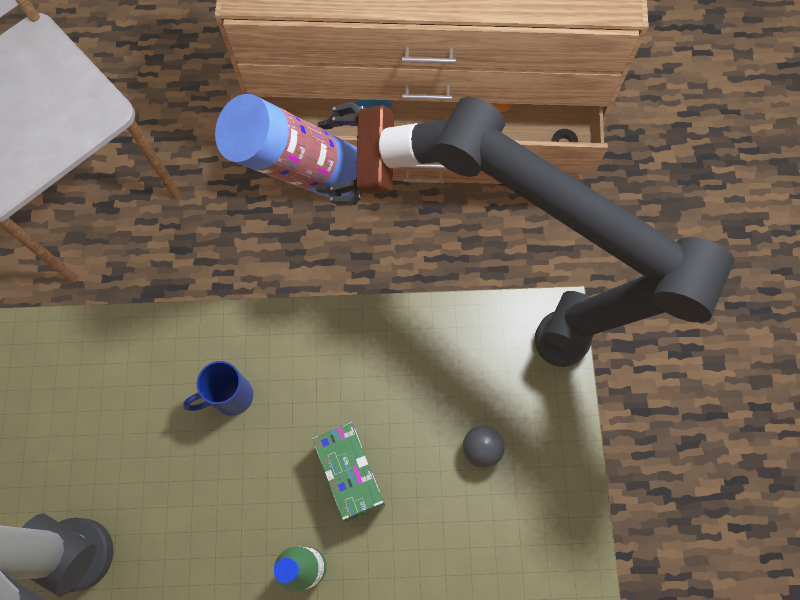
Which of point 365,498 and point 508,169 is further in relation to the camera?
point 365,498

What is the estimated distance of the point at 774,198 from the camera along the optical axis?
2327 millimetres

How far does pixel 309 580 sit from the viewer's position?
3.556ft

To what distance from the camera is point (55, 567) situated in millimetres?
1096

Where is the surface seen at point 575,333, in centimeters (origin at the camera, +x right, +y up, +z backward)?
(26.5, -5.1, -119.1)

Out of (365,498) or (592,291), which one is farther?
(592,291)

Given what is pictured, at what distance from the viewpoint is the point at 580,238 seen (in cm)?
229.5

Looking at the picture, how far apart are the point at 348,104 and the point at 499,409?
549 millimetres

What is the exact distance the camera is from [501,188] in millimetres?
2346

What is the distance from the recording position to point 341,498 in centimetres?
118.9

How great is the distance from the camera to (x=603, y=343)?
2198 mm

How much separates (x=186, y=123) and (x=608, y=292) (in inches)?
67.79

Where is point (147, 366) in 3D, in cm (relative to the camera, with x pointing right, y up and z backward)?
(-42.6, -11.2, -133.1)

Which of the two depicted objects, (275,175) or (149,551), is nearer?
(275,175)

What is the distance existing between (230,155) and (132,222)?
4.713 feet

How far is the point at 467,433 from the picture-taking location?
4.105ft

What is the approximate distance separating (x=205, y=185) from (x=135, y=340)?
1.101m

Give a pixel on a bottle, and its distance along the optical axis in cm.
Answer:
(283, 145), 101.3 cm
